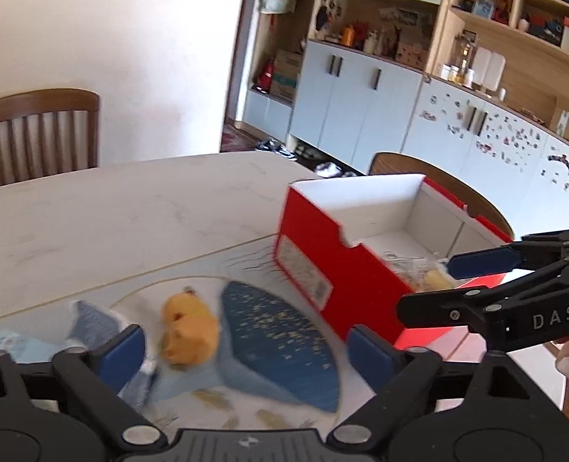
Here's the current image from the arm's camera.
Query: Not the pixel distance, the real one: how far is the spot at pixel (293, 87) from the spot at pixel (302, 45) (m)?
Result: 0.35m.
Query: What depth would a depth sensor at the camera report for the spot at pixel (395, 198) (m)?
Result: 0.55m.
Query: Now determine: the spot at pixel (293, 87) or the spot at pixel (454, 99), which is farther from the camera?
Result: The spot at pixel (293, 87).
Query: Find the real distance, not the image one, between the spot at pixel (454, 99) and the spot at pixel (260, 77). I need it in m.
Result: 1.76m.
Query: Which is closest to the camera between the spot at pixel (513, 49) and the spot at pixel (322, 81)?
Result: The spot at pixel (513, 49).
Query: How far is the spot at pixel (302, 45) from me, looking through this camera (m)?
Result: 2.53m.
